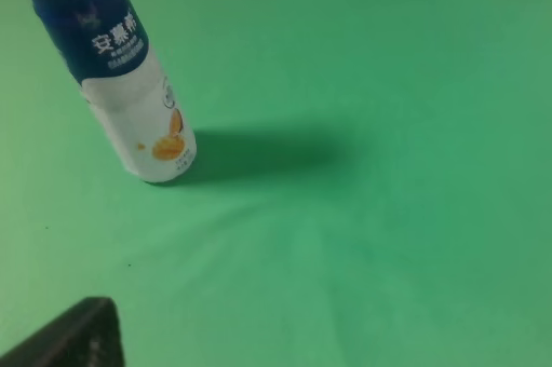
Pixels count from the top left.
Is the bottle at column 88, row 14 within a radius of 0.1 m around the gripper fingertips? Return a boolean.
False
